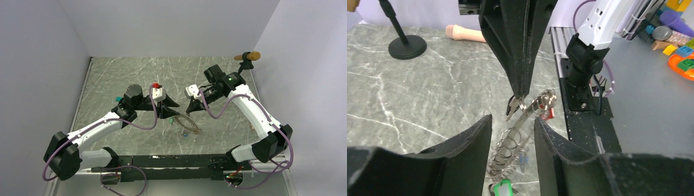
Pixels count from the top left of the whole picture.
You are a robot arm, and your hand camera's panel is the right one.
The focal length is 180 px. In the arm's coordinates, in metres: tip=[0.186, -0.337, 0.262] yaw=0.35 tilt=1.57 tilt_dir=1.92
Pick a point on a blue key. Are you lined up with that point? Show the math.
Blue key: at (522, 160)
Spot straight below the gripper: (512, 188)
Gap right in the picture ≈ 0.022 m
Gap up in the picture ≈ 0.055 m
Picture right, in the arm's axes = (cos(yaw), sin(yaw)) = (cos(0.35), sin(0.35)) = (0.939, 0.343)
Picture up, in the arm's axes = (-sin(yaw), cos(yaw)) = (-0.343, 0.939)
Move = gap right × picture right + gap up × picture up = 0.022 × (0.939, 0.343) + 0.055 × (-0.343, 0.939) = (0.002, 0.059) m
New position = tip + move = (0.186, -0.337) + (0.002, 0.059) = (0.188, -0.278) m
Distance to move = √(0.002² + 0.059²) = 0.059 m
Lined up (within 0.02 m)? 0.059 ≥ 0.02, so no
